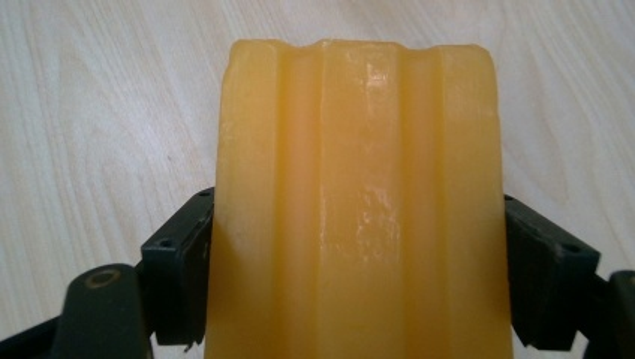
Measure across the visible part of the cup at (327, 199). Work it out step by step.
Physical span ≈ 6.9 cm
Edges: (214, 199), (502, 199)
Apparent span = 502 − 214 = 288 px
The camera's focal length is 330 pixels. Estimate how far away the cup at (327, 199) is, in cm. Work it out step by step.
Distance = focal length × physical span / apparent span = 330 × 6.9 / 288 = 7.9 cm
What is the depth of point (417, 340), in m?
0.07
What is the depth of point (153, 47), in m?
0.14
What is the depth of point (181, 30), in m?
0.14
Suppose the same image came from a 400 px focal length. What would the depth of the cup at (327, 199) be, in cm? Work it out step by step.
Distance = focal length × physical span / apparent span = 400 × 6.9 / 288 = 9.6 cm
